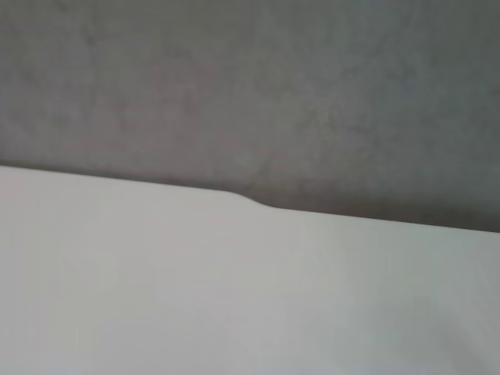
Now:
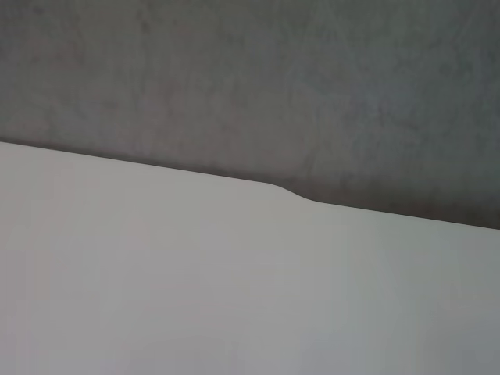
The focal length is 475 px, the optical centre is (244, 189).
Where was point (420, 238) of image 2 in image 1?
[374, 239]
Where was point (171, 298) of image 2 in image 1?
[124, 313]
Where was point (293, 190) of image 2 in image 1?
[251, 197]
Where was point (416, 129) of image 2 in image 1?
[366, 133]
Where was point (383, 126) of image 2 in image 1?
[334, 131]
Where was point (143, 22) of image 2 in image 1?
[89, 36]
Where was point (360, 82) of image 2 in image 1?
[309, 89]
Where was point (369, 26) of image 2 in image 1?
[313, 35]
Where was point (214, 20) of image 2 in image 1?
[161, 33]
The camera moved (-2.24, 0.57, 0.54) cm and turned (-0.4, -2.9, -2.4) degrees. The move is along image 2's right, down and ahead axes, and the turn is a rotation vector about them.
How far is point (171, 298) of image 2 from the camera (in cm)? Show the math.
Match in image 1: (124, 313)
Lens distortion: small
Without the rotation = (124, 313) rotated by (0.4, 2.9, 2.4) degrees = (145, 303)
Disparity in x = 145 - 171 = -26 px
Pixels from centre = 145 - 244 = -99 px
Depth = (focal length * move right - pixels from centre * move ahead) / disparity = (475 * (-2.24) - (-99) * 0.54) / (-26) = (-1064 - (-53.46)) / (-26) = -1010.54 / (-26) = 38.9 cm
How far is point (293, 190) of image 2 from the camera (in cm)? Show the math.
Match in image 1: (251, 197)
Lens distortion: small
Without the rotation = (251, 197) rotated by (0.4, 2.9, 2.4) degrees = (275, 194)
Disparity in x = 275 - 293 = -18 px
Pixels from centre = 275 - 244 = 31 px
Depth = (focal length * move right - pixels from centre * move ahead) / disparity = (475 * (-2.24) - 31 * 0.54) / (-18) = (-1064 - 16.74) / (-18) = -1080.74 / (-18) = 60.0 cm
